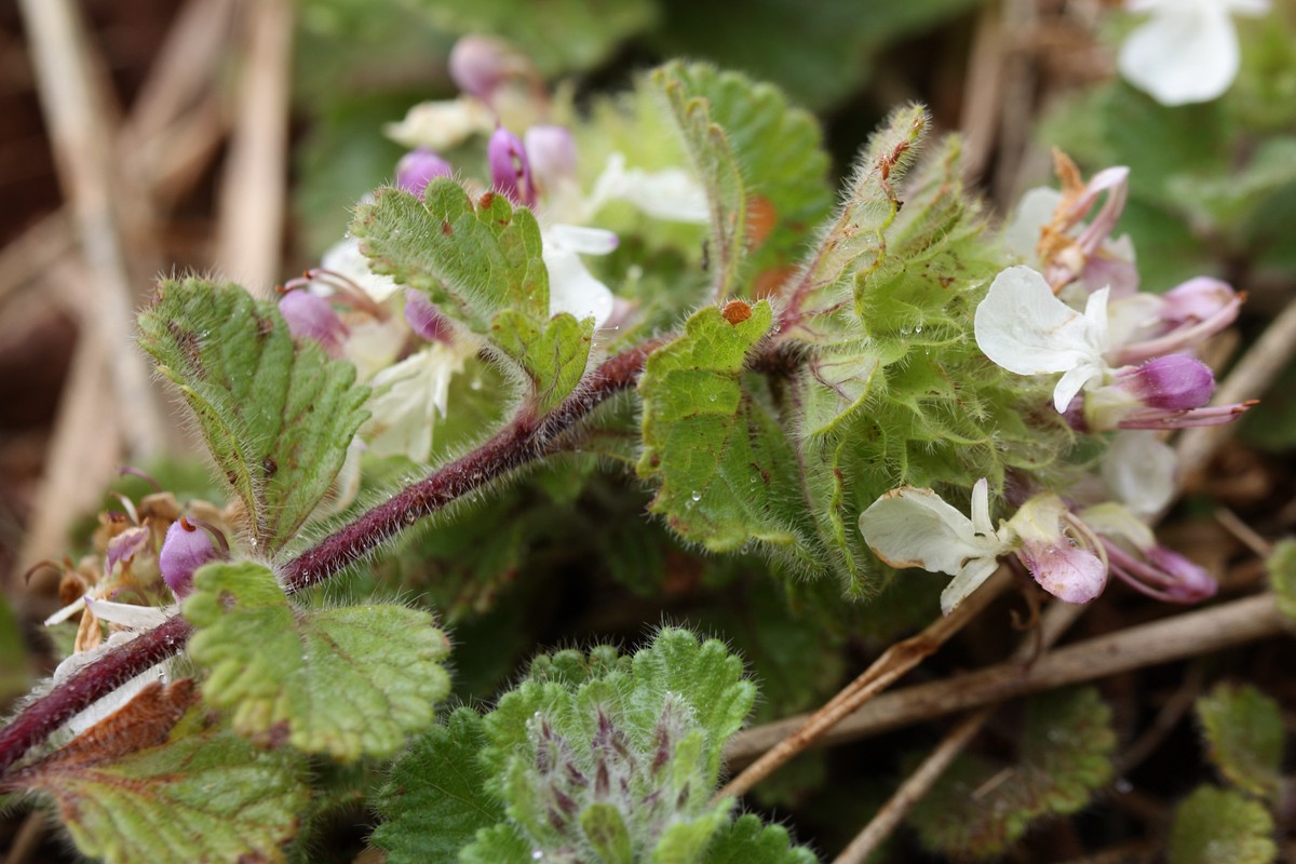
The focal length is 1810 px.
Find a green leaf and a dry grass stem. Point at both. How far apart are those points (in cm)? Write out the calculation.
Green leaf: pixel (257, 401), depth ≈ 13.4 cm
Dry grass stem: pixel (866, 687), depth ≈ 14.4 cm
Gap across the image ≈ 5.2 cm
Depth gap = 14.4 - 13.4 = 1.0 cm
Distance = √(gap across the image² + depth gap²) = √(5.2² + 1.0²) = 5.3 cm
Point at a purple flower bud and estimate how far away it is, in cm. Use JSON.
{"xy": [1169, 382], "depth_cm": 12.8}
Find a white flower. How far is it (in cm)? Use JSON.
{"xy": [937, 538], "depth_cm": 12.7}
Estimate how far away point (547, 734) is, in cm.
12.4
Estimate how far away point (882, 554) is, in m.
0.128
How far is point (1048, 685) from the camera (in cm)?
15.4
